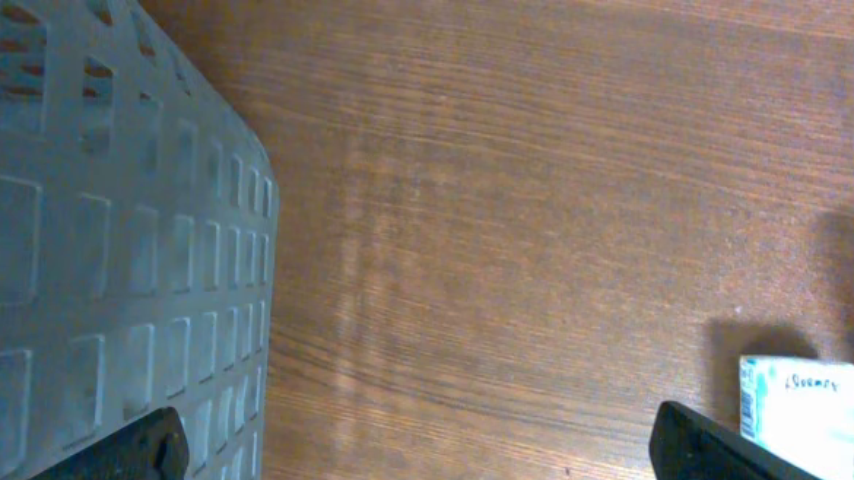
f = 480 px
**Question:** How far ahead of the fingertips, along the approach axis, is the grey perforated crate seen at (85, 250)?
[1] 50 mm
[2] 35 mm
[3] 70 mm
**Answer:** [2]

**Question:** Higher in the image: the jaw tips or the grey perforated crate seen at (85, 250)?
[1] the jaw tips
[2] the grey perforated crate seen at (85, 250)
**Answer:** [2]

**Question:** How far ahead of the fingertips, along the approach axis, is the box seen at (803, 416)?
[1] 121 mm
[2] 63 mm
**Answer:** [1]

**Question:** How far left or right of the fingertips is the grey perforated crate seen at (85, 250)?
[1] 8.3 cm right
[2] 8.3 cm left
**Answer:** [2]

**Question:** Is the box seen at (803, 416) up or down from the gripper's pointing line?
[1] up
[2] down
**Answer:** [2]

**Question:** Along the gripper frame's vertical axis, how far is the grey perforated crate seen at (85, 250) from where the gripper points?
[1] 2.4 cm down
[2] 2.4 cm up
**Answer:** [2]

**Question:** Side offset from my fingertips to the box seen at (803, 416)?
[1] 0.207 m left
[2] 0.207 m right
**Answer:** [2]

